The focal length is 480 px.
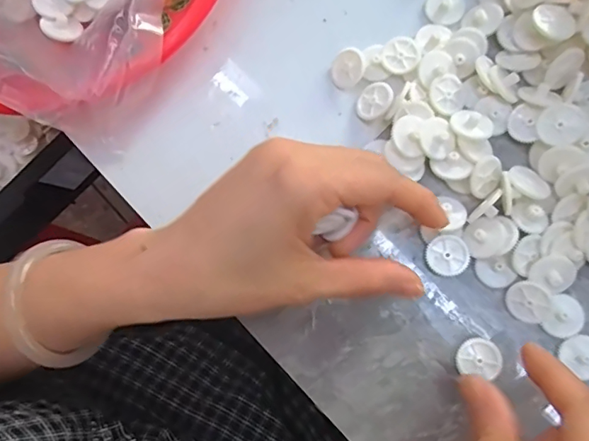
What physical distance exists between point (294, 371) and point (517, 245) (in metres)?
0.133

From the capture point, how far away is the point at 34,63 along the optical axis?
10.71 inches

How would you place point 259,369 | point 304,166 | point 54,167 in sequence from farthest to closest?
point 54,167 > point 259,369 > point 304,166

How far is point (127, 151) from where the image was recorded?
0.293 metres

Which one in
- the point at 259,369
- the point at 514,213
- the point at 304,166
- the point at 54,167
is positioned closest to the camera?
the point at 304,166

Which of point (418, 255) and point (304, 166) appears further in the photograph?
point (418, 255)

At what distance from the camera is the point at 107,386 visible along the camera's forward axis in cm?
35.1

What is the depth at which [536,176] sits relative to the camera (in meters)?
0.247

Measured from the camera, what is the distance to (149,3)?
0.879 ft

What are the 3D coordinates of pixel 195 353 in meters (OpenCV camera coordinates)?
(-0.077, 0.103, 0.369)

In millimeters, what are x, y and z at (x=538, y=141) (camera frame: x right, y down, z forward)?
(127, -41, 249)

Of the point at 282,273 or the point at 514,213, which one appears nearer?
the point at 282,273

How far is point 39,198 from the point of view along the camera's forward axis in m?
0.449

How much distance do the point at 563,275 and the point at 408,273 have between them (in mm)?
80

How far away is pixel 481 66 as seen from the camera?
10.16 inches

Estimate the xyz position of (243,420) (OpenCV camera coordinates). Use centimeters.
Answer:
(-3.6, 14.1, 33.7)

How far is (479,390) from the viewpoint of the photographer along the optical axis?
210mm

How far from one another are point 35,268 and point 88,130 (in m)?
0.086

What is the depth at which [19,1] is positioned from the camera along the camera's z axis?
0.291 m

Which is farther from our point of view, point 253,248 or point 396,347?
point 396,347

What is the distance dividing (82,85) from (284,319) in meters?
0.168

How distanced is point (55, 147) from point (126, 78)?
0.172 meters

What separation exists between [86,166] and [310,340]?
311 millimetres
